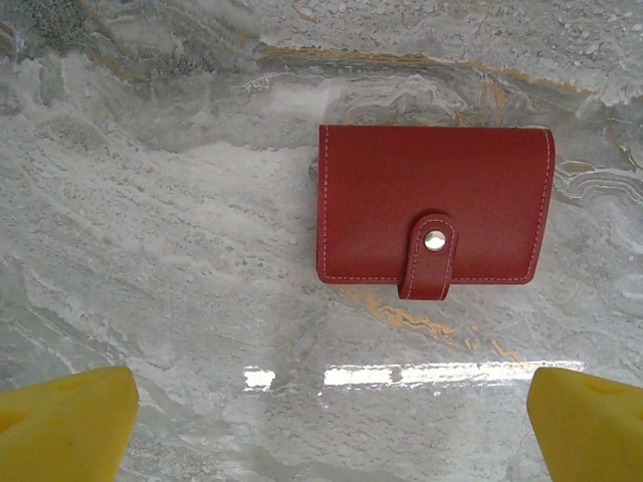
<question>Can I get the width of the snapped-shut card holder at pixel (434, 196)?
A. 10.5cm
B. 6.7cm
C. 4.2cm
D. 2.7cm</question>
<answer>A.</answer>
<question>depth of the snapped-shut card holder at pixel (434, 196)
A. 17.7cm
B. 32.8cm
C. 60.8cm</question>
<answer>A.</answer>
